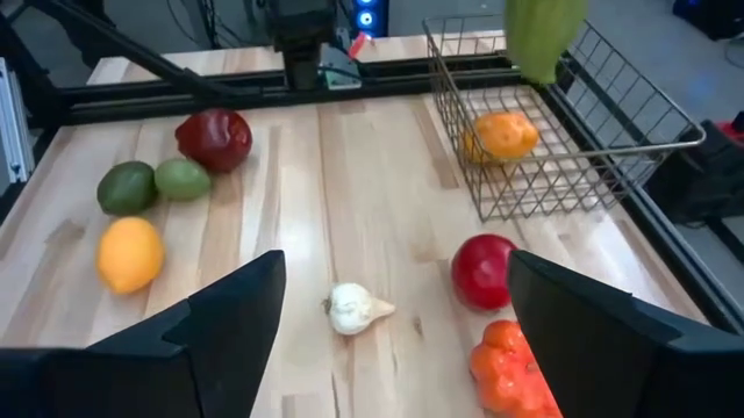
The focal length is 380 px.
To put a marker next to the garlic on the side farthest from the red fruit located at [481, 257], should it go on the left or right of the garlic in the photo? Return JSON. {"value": "left"}
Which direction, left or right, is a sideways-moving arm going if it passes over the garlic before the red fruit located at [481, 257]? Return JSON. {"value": "right"}
